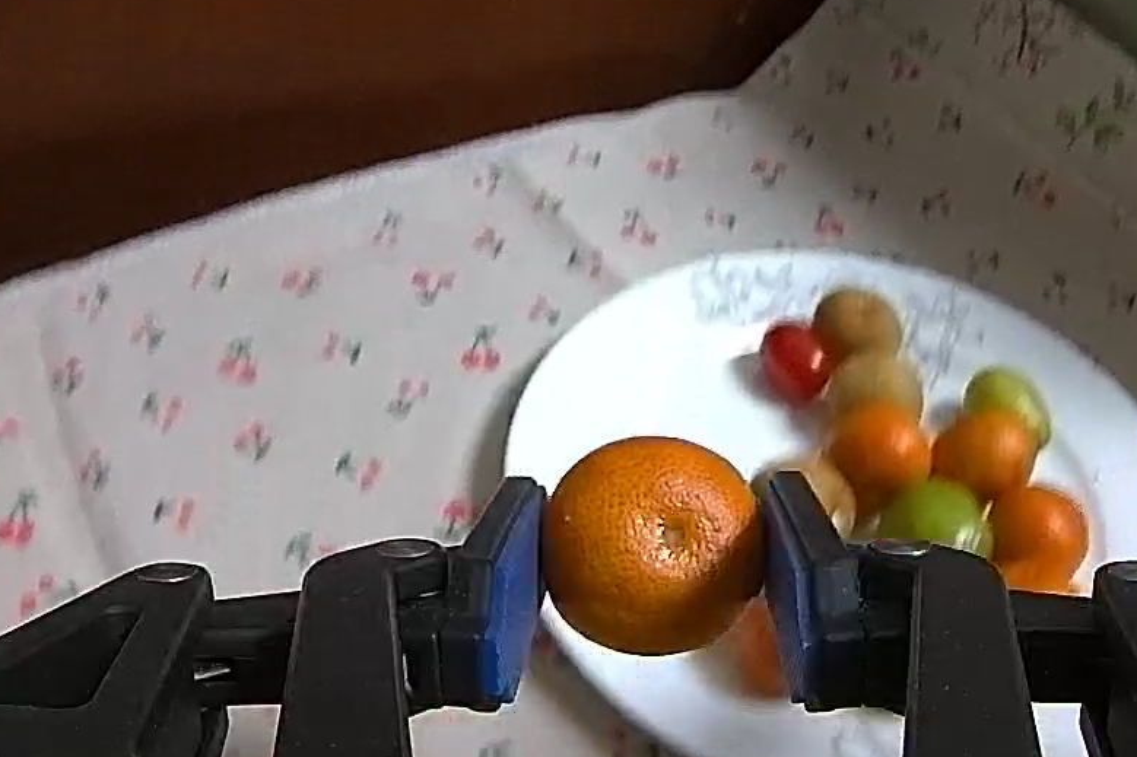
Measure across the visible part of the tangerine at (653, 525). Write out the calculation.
Actual span: about 2.9 cm
Edge pixels: (653, 438), (653, 654)
Apparent span = 654 - 438 = 216 px
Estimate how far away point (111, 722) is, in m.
0.065
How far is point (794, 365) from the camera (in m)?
0.331
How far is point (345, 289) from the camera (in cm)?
35.2
